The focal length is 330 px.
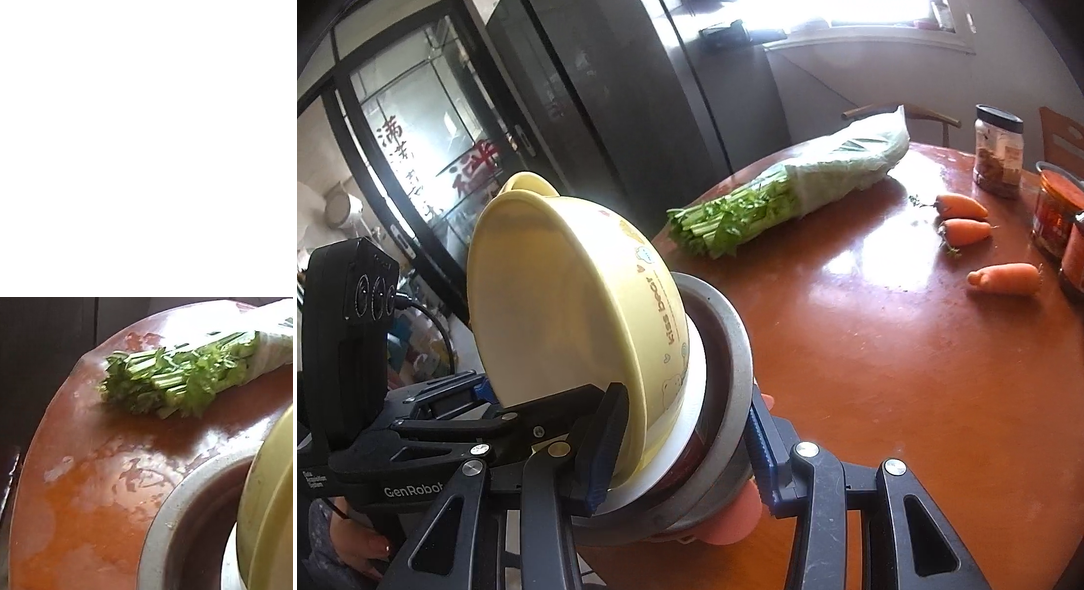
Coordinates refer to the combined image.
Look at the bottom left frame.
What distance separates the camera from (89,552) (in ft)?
0.746

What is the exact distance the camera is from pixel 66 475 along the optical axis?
28.1 centimetres

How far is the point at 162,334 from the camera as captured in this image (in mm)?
507

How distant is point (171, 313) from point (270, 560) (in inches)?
23.06

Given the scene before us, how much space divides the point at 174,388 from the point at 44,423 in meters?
0.138

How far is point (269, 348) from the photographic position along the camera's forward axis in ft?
1.148

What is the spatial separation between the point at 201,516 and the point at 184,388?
0.207 meters

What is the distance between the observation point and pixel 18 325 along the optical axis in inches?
34.41

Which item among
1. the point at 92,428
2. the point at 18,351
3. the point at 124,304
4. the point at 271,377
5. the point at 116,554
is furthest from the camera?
the point at 124,304

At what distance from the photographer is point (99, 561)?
22.2 centimetres

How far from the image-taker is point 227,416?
35.2cm

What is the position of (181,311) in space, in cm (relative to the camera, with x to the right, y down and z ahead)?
(5.3, -26.2, 60.2)

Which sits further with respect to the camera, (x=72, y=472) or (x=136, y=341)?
(x=136, y=341)

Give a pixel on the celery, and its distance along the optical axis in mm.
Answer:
(211, 367), 319 mm

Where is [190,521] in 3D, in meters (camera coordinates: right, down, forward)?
(0.016, 0.029, 0.118)

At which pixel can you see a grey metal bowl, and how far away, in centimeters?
(174, 562), 10.8 centimeters

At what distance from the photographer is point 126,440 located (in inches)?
12.37

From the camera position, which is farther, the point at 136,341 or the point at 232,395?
the point at 136,341

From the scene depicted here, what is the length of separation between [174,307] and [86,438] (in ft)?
3.970
